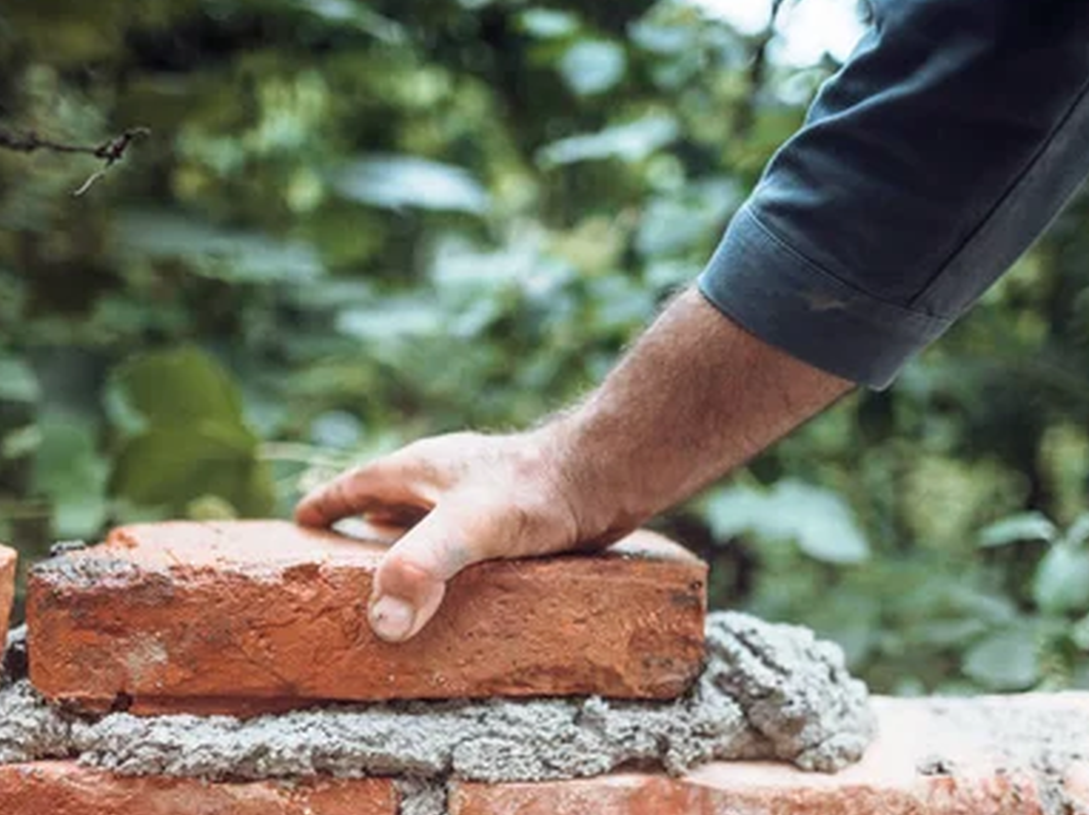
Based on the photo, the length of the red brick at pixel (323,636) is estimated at 240 millimeters.
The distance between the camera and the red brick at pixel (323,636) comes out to 559 millimeters.
